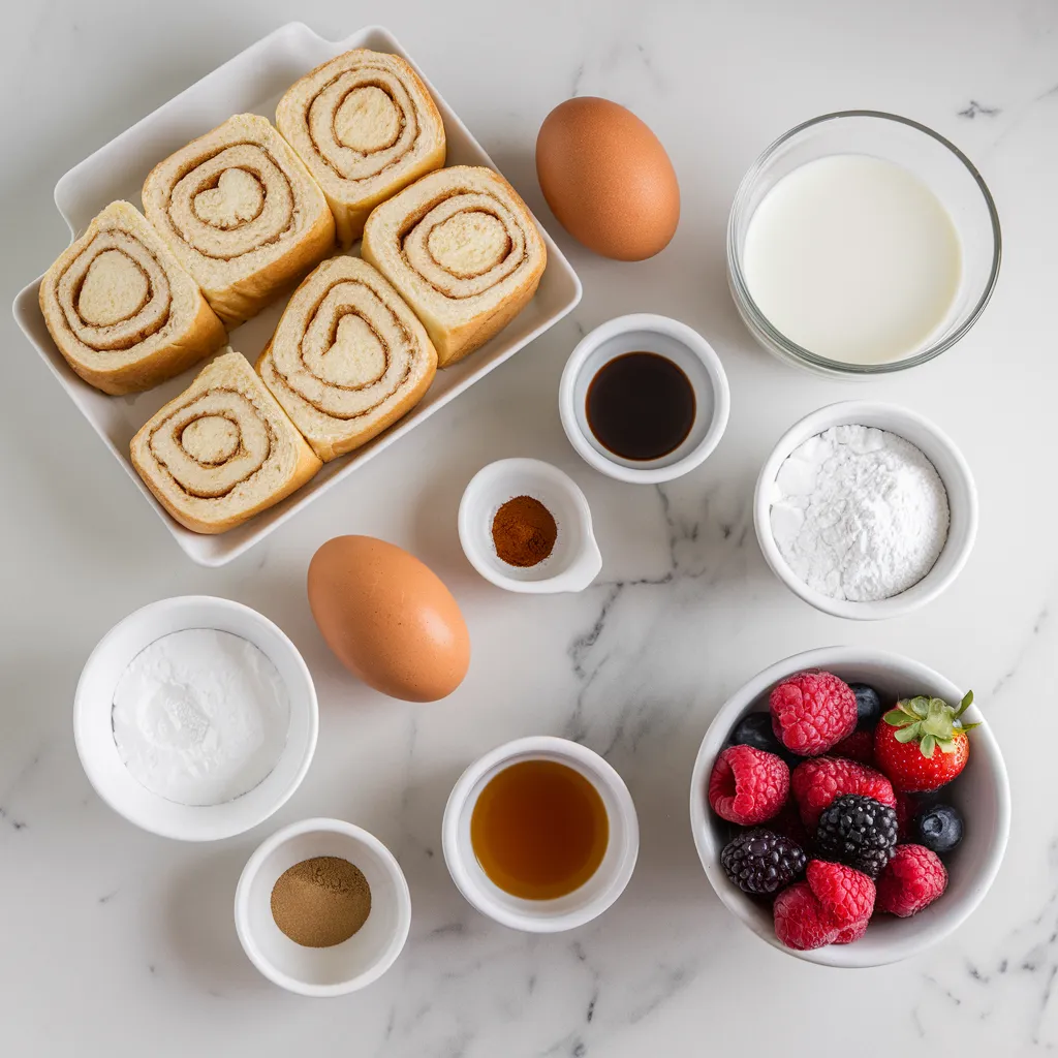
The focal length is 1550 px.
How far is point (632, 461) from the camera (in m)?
0.543
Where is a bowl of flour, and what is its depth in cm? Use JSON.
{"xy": [194, 718], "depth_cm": 52.8}
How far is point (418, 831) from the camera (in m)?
0.546
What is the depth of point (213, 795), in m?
0.525
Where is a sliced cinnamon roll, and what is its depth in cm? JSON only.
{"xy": [240, 214], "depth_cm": 53.4}
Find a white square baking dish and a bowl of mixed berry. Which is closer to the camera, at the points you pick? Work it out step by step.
White square baking dish: pixel (128, 179), depth ~ 54.2 cm
Bowl of mixed berry: pixel (849, 805), depth ~ 47.7 cm
Depths: 47.7 < 54.2
Answer: bowl of mixed berry
